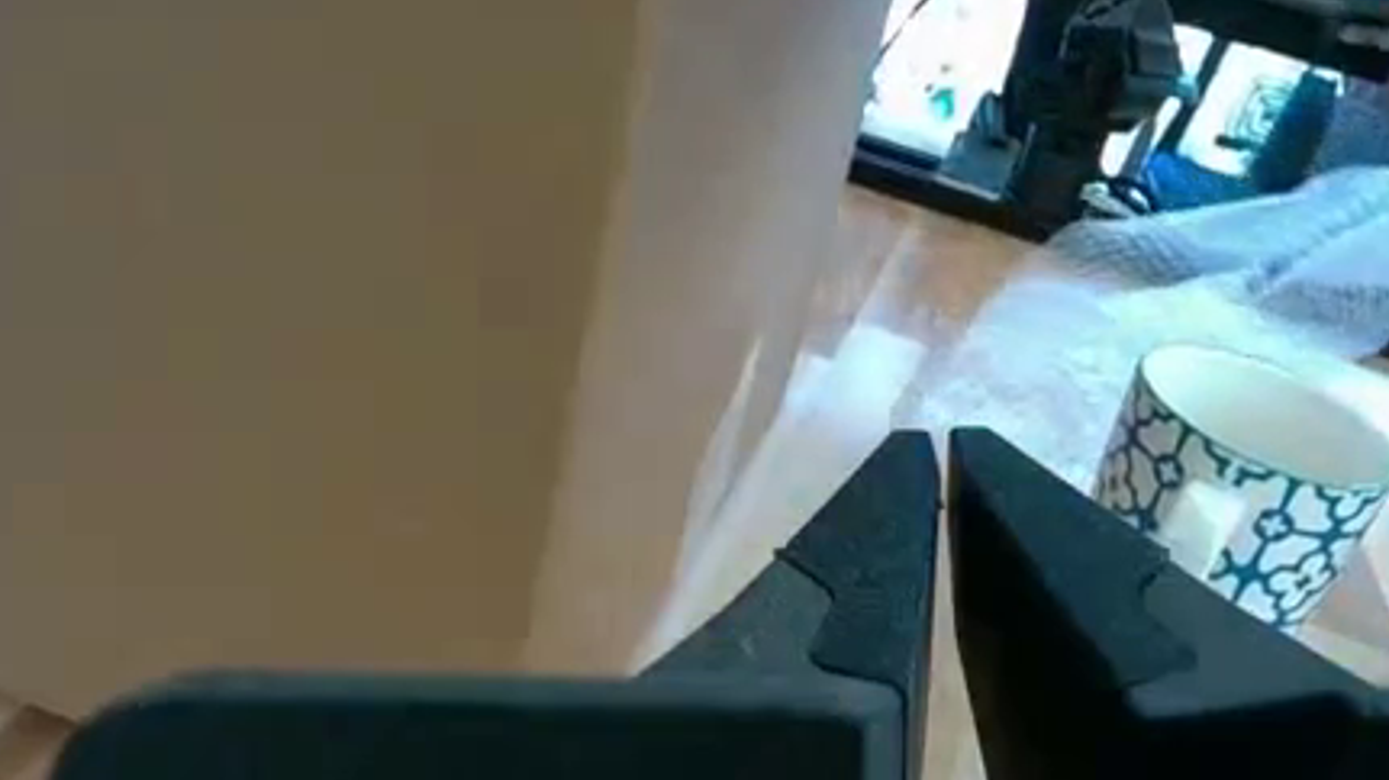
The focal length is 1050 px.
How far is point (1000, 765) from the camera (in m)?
0.083
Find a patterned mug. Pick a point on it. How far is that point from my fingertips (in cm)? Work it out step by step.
Where the fingertips would meet: at (943, 481), depth: about 11.0 cm
Patterned mug: at (1248, 468), depth: about 29.9 cm
Forward = object depth - fingertip depth = 29.9 - 11.0 = 18.9 cm
Right of the fingertips: about 10.5 cm
Down from the fingertips: about 3.0 cm
Total distance = sqrt(forward^2 + right^2 + down^2) = sqrt(18.9^2 + 10.5^2 + 3.0^2) = 21.8 cm
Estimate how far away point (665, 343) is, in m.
0.212
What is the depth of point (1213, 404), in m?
0.335
